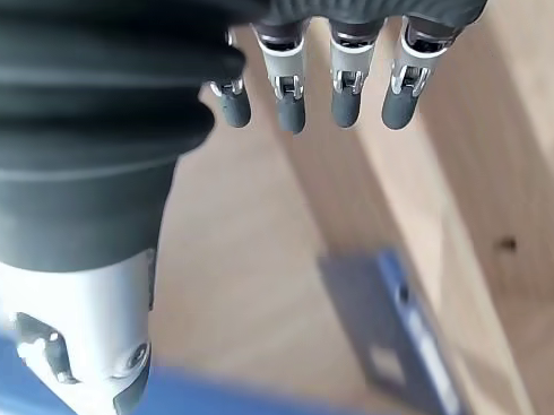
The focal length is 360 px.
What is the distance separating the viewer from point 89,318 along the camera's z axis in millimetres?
71

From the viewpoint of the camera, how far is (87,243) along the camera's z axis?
0.208 feet

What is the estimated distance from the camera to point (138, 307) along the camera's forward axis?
0.082 m

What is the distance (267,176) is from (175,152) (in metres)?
0.632

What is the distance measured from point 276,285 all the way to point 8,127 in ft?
2.168

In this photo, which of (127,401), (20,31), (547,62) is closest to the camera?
(20,31)

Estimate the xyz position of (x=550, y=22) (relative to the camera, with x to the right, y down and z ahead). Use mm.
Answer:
(437, -297, 568)

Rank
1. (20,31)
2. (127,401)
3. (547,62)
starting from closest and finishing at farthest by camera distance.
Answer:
1. (20,31)
2. (127,401)
3. (547,62)

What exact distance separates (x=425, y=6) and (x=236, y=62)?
4.8cm

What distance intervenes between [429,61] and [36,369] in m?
0.155

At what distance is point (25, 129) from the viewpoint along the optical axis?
0.167 feet

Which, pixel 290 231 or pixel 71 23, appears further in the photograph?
pixel 290 231

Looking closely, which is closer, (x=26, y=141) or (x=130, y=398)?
(x=26, y=141)

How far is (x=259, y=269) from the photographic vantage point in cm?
67.9

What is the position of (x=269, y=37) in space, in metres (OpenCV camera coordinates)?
(-0.003, -0.066, 0.138)

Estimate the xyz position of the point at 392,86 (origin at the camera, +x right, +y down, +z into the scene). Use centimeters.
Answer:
(5.2, -5.5, 16.1)

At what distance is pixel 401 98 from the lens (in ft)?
0.536

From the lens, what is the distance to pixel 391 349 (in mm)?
596

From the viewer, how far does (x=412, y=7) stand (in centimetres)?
8.4

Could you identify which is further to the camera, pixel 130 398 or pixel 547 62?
pixel 547 62

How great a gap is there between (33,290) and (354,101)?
151 mm

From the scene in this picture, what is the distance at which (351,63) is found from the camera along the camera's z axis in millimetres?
150

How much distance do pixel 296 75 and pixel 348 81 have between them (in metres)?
0.025
